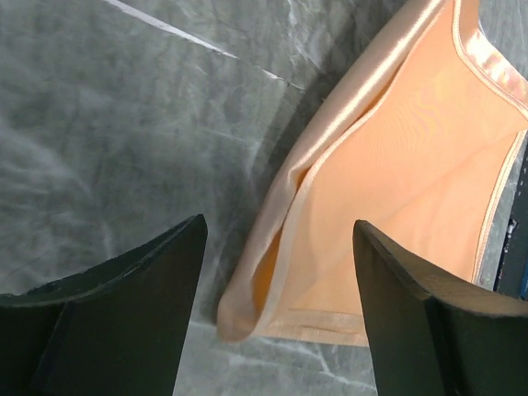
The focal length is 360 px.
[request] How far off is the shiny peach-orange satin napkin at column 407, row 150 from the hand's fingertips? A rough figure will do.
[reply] Approximately 13 cm
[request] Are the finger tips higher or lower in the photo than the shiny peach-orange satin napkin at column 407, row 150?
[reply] Lower
